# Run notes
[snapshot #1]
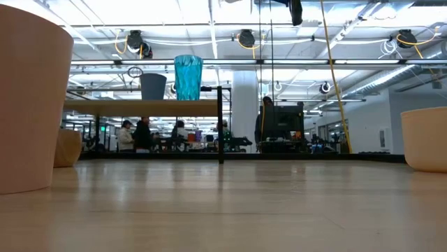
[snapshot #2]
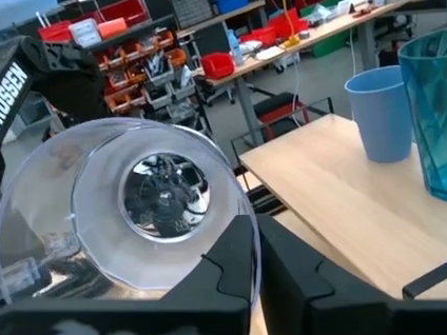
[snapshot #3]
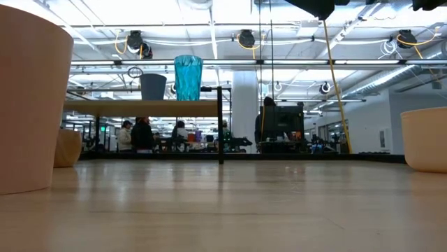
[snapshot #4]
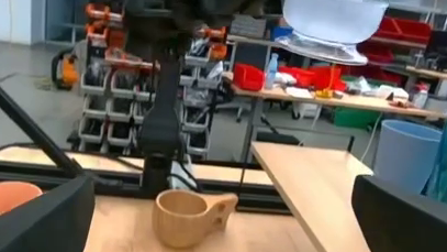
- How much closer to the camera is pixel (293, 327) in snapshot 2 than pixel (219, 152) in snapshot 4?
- 306.6 centimetres
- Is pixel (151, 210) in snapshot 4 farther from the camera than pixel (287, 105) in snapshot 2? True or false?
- False
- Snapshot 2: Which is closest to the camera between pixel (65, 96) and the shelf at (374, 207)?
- The shelf at (374, 207)
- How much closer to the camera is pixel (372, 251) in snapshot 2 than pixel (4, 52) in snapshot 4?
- 466.8 centimetres
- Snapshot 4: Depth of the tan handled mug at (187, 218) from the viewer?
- ~53.5 centimetres
